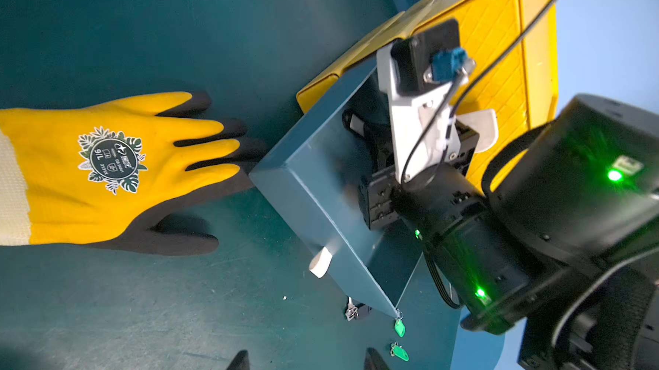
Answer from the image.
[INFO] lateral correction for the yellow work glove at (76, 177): Left by 0.150m
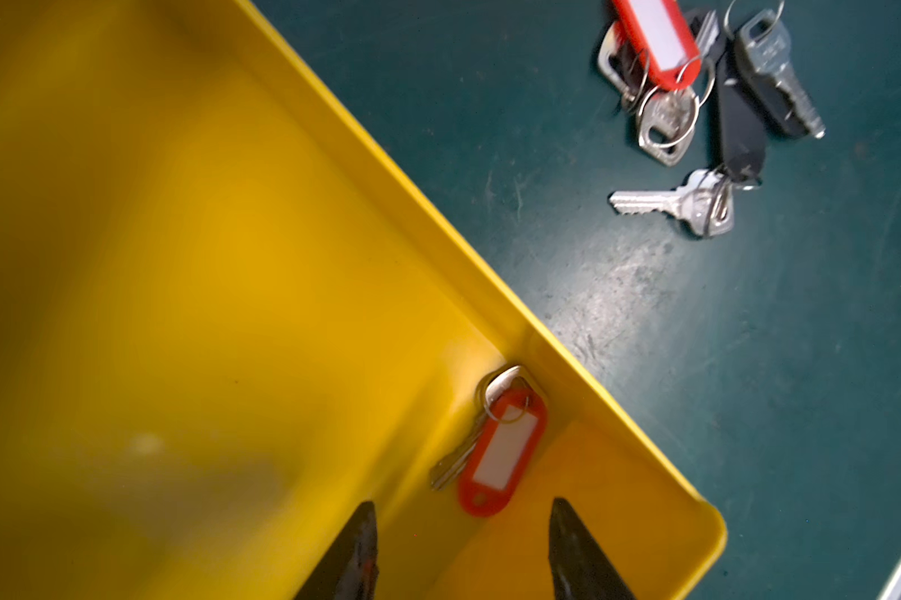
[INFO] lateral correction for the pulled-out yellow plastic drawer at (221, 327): Left by 0.080m
